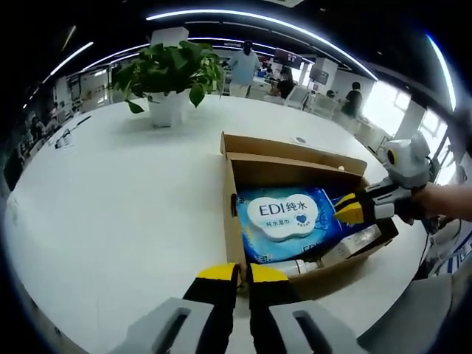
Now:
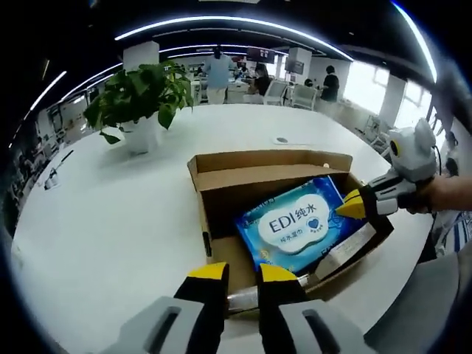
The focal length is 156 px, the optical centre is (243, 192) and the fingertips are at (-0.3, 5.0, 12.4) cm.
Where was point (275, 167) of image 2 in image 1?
[294, 160]
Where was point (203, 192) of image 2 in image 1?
[233, 161]
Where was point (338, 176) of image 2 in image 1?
[351, 179]
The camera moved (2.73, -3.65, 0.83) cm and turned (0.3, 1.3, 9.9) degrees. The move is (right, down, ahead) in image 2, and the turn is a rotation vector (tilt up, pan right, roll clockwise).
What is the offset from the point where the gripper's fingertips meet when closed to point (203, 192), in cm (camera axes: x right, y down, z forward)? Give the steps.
In image 1: (233, 161)
Lens distortion: small
Without the rotation = (233, 161) rotated by (-0.3, -1.3, -9.9) degrees = (224, 164)
Shift in y = 164 - 192 = -28 px
Pixels from centre = 164 - 192 = -28 px
Depth = (focal length * move down - pixels from centre * move ahead) / shift = (156 * (-3.65) - (-28) * 0.83) / (-28) = (-569.4 - (-23.24)) / (-28) = -546.16 / (-28) = 19.5 cm
Right of the camera: about -5.2 cm
Down from the camera: about -0.1 cm
Offset = (right, down, depth) - fingertips = (-5.2, -0.1, 19.5) - (-0.3, 5.0, 12.4) = (-4.9, -5.1, 7.1) cm
Would closing now pinch that exact spot? no
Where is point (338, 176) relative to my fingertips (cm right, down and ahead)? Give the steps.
In image 1: (351, 179)
Lens distortion: too large to triangulate
Depth by eye: about 26.5 cm
Right of the camera: about 18.8 cm
Down from the camera: about -3.2 cm
Offset = (right, down, depth) - fingertips = (18.8, -3.2, 26.5) - (-0.3, 5.0, 12.4) = (19.1, -8.2, 14.1) cm
Would closing now pinch that exact spot? no
